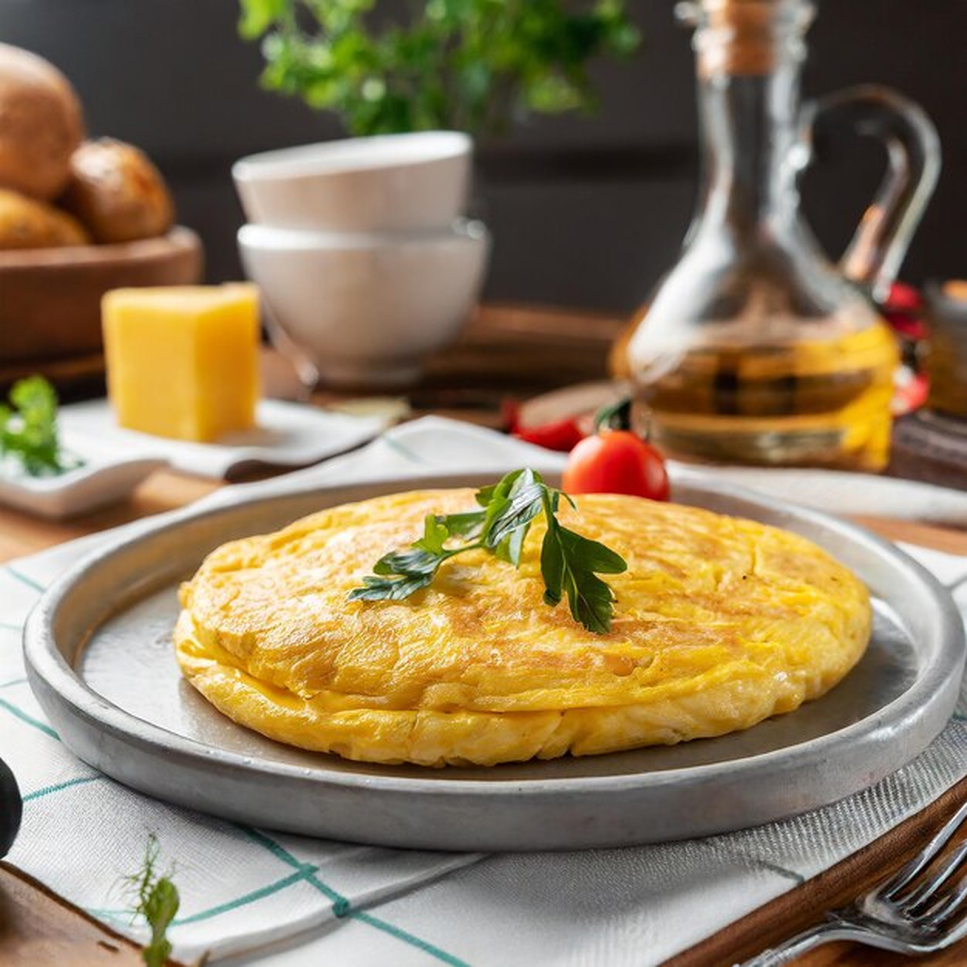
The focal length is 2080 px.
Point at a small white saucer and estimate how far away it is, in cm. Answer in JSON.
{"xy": [235, 450], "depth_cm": 81.8}
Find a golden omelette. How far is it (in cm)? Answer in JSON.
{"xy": [508, 644], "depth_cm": 55.9}
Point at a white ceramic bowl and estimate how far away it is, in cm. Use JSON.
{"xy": [368, 297], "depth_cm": 92.6}
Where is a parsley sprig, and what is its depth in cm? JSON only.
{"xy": [507, 544], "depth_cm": 58.6}
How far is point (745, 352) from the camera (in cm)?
77.3
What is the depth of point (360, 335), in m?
0.94
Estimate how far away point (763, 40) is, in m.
0.77
